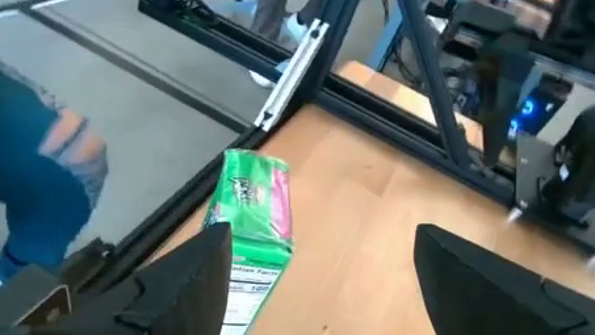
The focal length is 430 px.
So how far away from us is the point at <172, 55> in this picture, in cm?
208.4
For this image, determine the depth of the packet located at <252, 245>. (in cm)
22.5
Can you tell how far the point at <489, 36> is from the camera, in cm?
29.3
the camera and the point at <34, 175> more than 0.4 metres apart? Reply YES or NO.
YES.
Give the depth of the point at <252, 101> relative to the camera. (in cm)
199.5
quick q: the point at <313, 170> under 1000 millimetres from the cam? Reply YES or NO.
YES.
